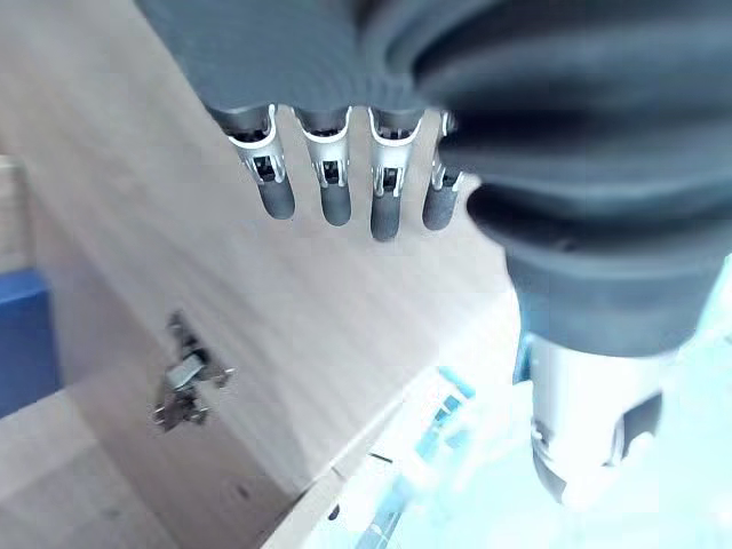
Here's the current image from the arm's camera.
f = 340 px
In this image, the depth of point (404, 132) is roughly 0.114 m.
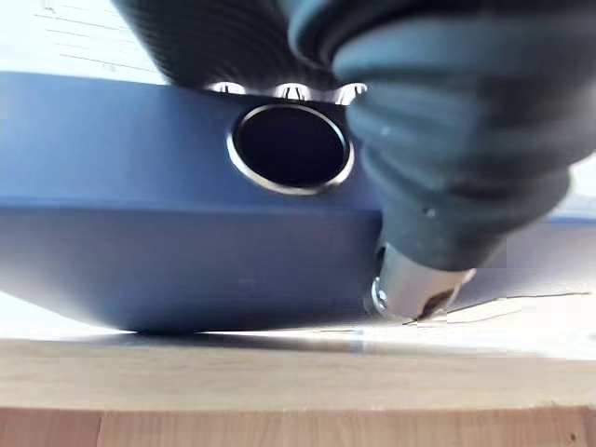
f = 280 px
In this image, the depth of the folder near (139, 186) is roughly 0.066 m.
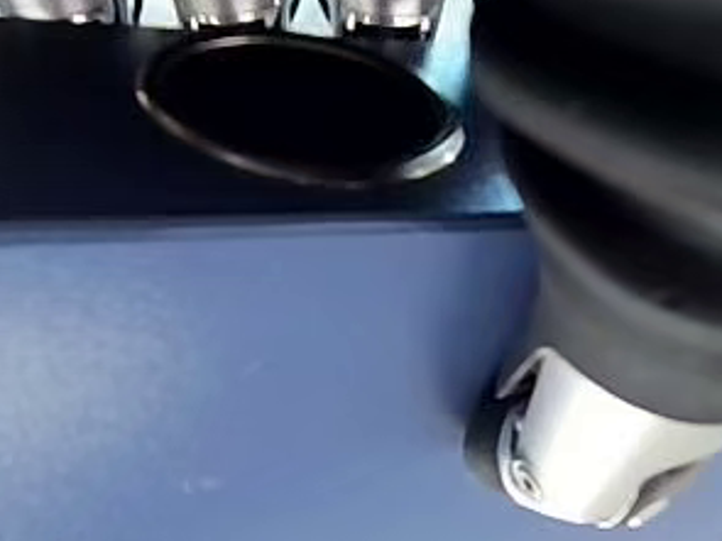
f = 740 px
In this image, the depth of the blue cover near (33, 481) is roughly 0.084 m.
